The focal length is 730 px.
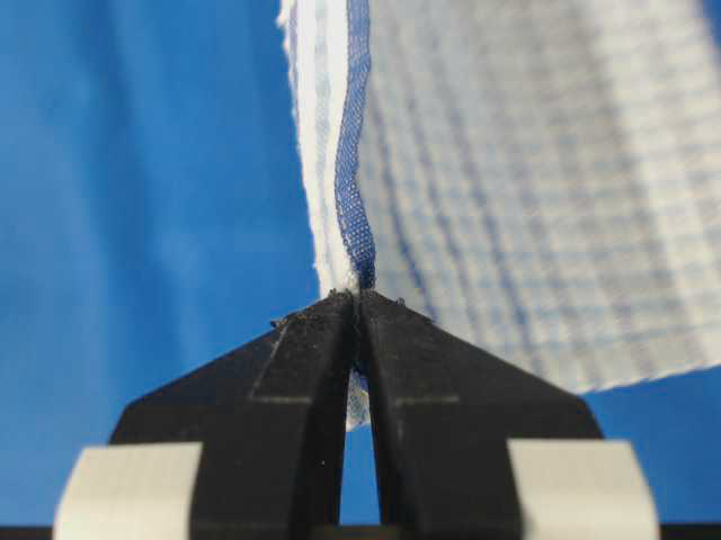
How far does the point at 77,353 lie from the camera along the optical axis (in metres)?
0.32

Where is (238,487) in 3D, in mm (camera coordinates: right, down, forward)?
(-12, 22, 77)

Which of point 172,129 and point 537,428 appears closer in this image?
point 537,428

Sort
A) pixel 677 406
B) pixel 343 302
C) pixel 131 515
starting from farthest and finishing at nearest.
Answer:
1. pixel 677 406
2. pixel 343 302
3. pixel 131 515

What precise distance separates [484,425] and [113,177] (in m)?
0.30

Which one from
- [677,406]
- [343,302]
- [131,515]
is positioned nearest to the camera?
[131,515]

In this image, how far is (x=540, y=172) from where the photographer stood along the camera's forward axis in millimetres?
333

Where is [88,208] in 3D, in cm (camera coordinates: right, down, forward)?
(-12.4, -3.3, 34.0)

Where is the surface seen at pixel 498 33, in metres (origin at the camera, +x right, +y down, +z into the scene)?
(0.068, -0.118, 0.350)

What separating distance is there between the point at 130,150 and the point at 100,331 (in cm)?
8.7

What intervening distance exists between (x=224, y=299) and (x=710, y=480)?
217mm

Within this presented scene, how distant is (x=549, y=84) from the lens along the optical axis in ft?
1.12

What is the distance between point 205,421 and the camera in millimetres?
81

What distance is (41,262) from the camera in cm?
33.4

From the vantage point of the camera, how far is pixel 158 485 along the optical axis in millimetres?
76

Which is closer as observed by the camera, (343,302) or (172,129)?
(343,302)

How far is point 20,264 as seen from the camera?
334 mm

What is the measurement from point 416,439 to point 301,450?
0.01 m

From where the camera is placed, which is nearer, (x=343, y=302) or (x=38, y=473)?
(x=343, y=302)

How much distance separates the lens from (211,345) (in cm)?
32.1

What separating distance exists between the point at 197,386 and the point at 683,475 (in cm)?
26.6

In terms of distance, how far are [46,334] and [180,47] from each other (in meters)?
0.15

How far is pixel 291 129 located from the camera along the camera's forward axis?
1.127 feet
